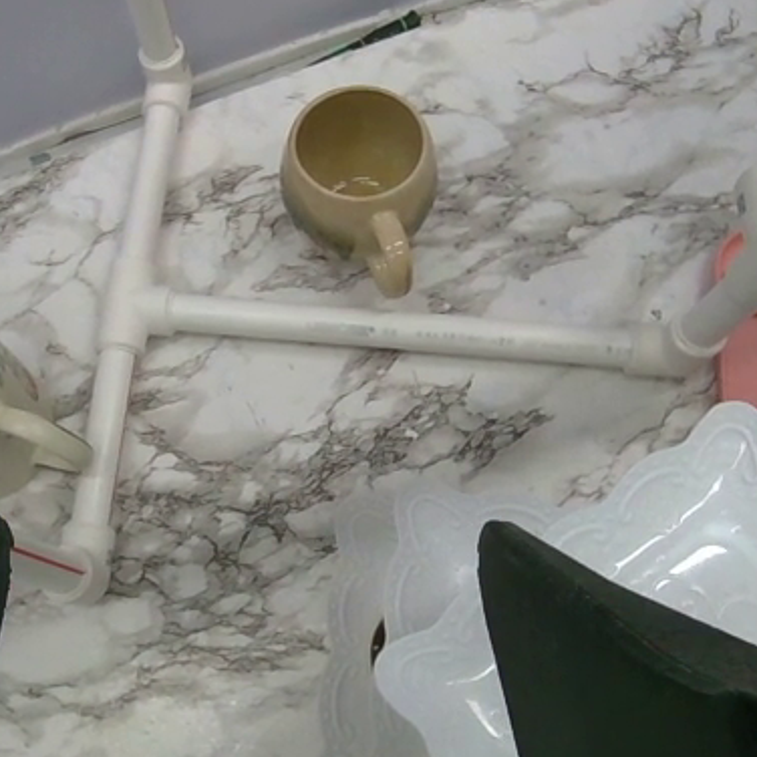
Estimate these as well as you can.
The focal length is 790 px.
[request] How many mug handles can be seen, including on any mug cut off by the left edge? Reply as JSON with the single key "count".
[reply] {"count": 2}
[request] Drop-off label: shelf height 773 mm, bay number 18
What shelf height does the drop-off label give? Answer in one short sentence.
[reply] The shelf height is 773 mm.
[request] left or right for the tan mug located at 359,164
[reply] right
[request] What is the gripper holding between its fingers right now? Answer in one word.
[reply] Nothing
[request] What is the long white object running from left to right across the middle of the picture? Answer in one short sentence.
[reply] It is a white plastic pipe.
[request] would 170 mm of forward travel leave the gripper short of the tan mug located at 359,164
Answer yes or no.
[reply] yes
